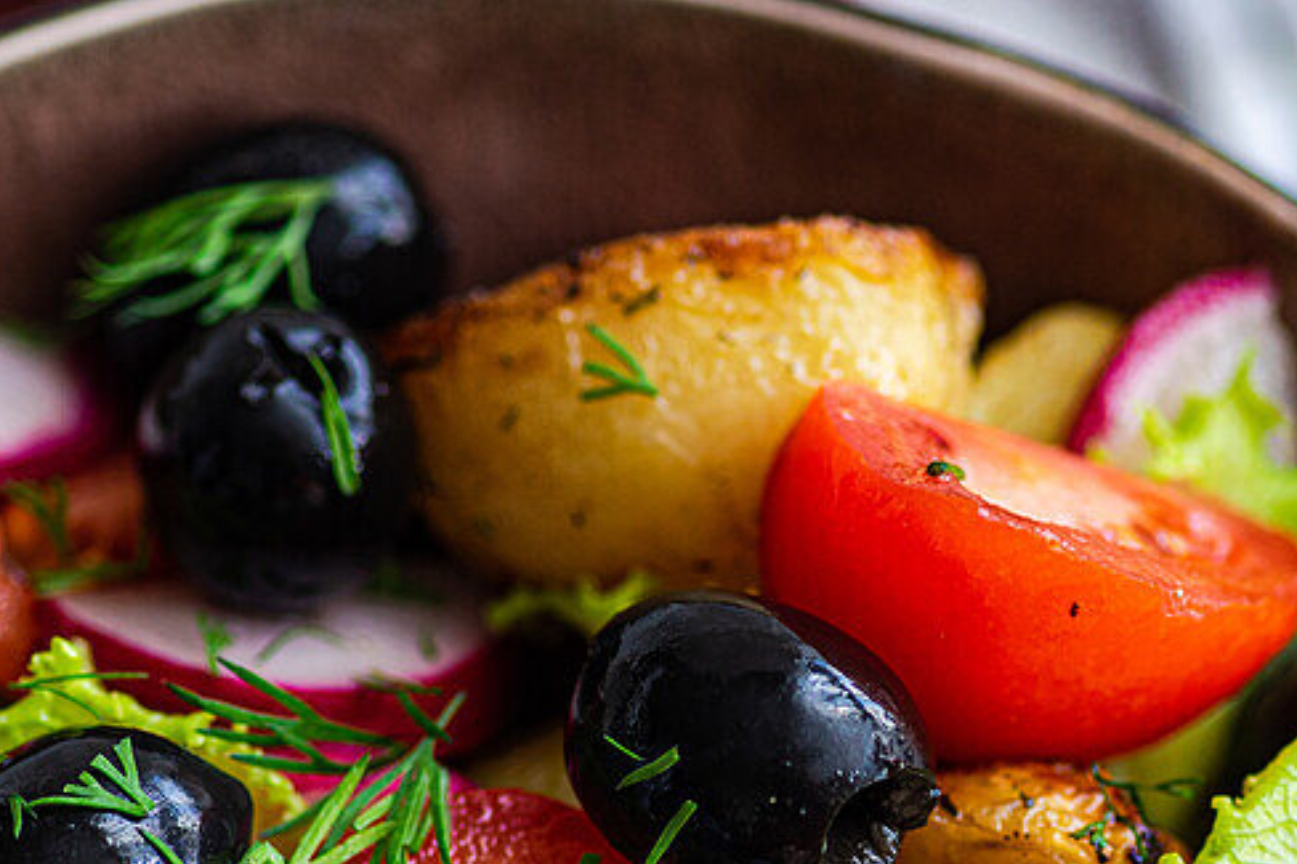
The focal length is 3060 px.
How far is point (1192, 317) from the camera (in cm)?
23.8
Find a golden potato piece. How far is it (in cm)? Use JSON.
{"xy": [665, 389], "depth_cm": 22.0}
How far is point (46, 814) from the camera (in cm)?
19.1
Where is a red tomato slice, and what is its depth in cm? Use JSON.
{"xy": [1021, 575], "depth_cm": 20.6}
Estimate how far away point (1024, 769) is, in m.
0.213
